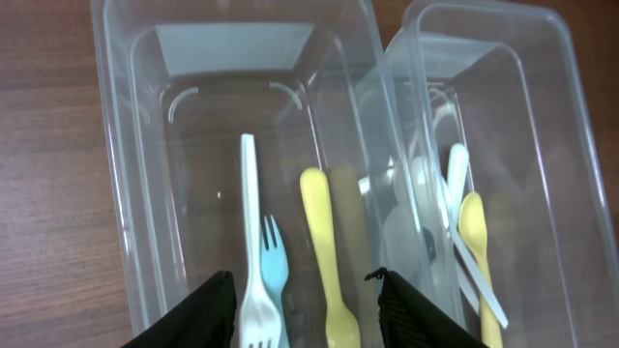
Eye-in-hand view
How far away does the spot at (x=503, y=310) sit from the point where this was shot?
0.287 meters

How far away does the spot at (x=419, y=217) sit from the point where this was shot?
0.247 meters

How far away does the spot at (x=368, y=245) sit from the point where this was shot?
0.253 meters

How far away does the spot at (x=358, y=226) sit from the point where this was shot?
0.253 meters

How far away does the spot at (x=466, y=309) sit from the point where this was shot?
0.272 meters

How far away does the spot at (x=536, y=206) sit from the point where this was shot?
0.317 meters

